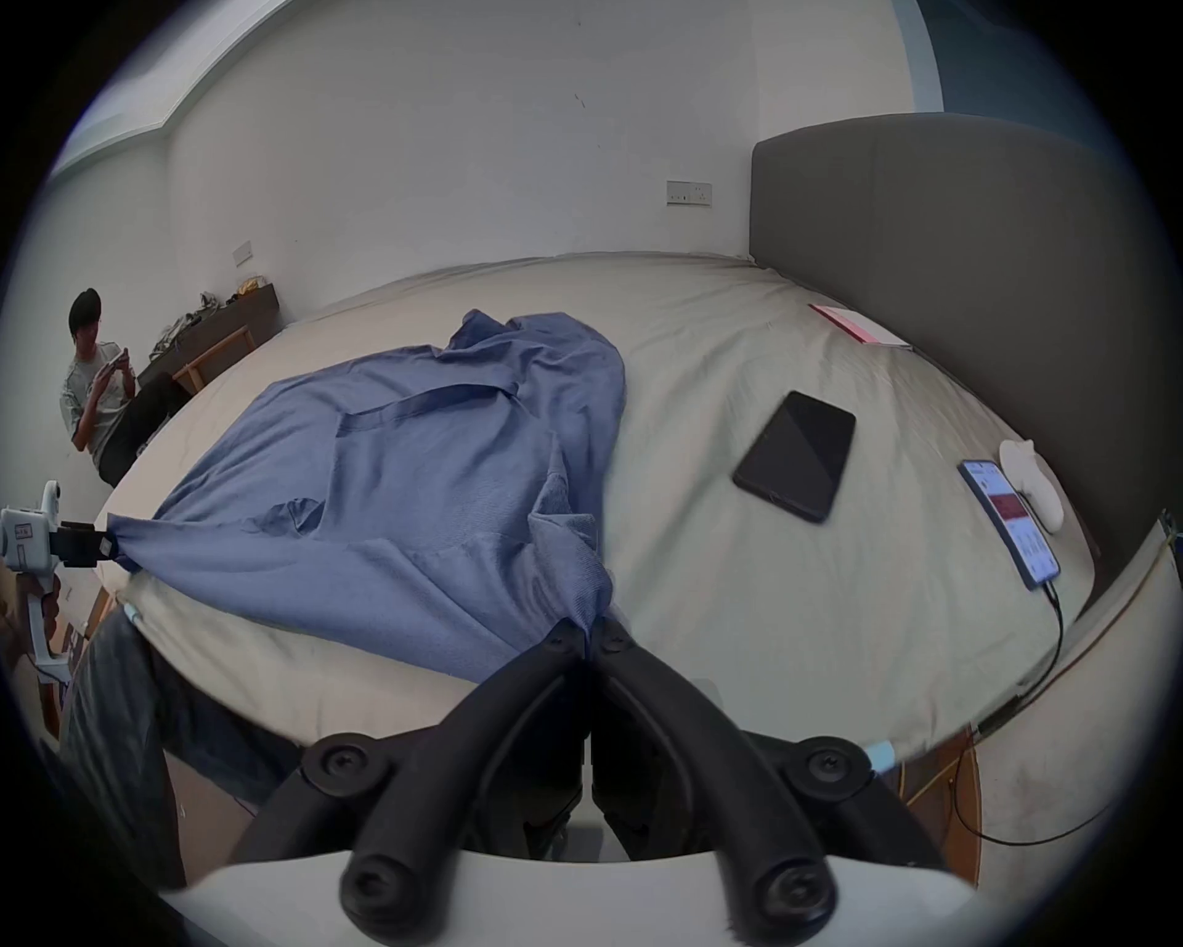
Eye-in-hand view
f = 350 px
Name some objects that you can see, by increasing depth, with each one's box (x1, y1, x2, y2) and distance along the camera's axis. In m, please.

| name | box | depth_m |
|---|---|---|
| smartphone | [733, 391, 856, 523] | 0.245 |
| red and white booklet | [809, 303, 910, 347] | 0.511 |
| white wall socket | [667, 181, 712, 207] | 1.005 |

